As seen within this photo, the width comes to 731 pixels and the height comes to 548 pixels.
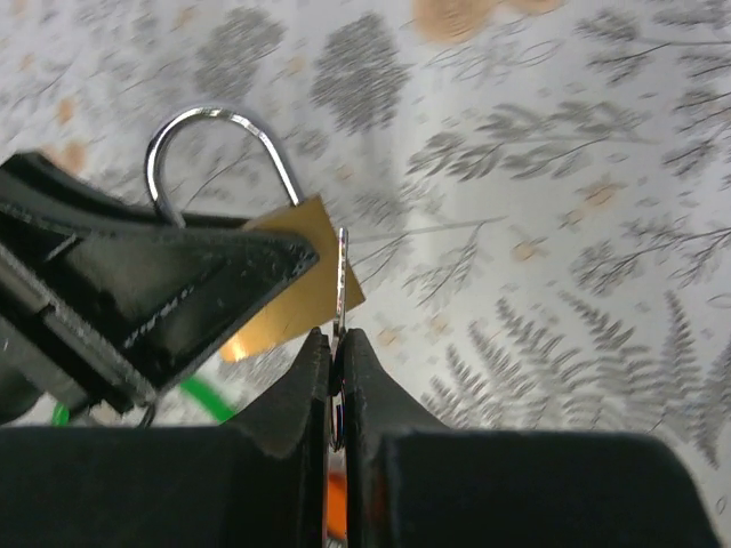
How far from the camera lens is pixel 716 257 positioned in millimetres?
212

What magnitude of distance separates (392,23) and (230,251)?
6.46 inches

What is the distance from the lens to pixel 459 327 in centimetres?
26.3

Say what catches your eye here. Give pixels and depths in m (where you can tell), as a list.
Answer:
- brass padlock [296,291]: 0.201 m
- key [342,274]

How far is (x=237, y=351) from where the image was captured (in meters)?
0.20

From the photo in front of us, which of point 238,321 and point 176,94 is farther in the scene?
point 176,94

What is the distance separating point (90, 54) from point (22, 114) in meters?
0.11

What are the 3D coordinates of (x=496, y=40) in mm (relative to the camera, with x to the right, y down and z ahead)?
(63, -112, 241)

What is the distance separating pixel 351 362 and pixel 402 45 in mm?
206

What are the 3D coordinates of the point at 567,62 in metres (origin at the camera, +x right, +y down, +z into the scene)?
(0.091, -0.096, 0.229)

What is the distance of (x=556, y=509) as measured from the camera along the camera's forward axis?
0.103 feet

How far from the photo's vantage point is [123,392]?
16.8cm

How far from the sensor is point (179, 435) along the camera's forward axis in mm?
34

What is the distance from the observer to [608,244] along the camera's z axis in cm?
22.9

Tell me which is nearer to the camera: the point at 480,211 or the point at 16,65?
the point at 480,211

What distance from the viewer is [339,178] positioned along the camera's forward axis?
28.5 centimetres

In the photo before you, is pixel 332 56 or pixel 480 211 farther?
pixel 332 56

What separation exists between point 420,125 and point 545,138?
0.205ft
